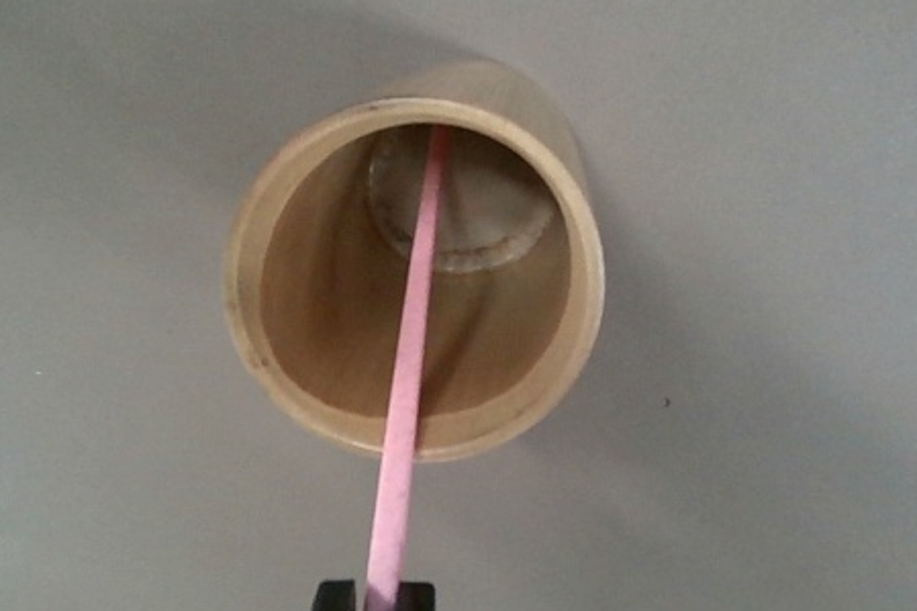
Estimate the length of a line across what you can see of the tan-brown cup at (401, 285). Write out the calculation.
Physical size ≈ 8.1 cm
Opposite edges: (246, 361), (584, 197)
Size in the image = √((584 − 246)² + (361 − 197)²) = 376 px
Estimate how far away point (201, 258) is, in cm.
30.3
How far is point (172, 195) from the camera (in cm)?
29.4
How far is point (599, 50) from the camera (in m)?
0.26
